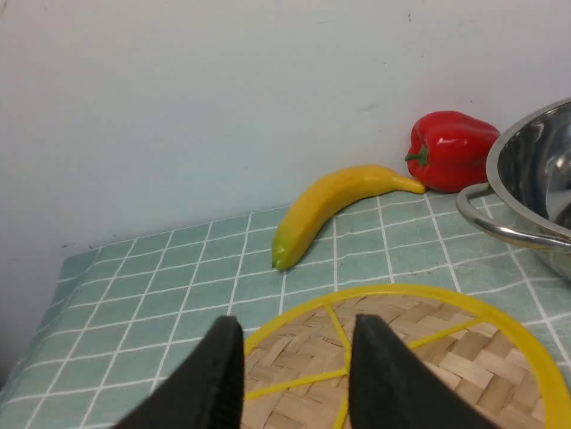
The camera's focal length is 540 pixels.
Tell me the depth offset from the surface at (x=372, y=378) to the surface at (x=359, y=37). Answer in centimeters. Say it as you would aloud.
Forty-one centimetres
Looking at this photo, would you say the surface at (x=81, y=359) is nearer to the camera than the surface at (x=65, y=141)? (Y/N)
Y
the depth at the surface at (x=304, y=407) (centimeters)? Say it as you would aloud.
Thirty centimetres
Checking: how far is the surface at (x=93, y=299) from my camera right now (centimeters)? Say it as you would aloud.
Fifty centimetres
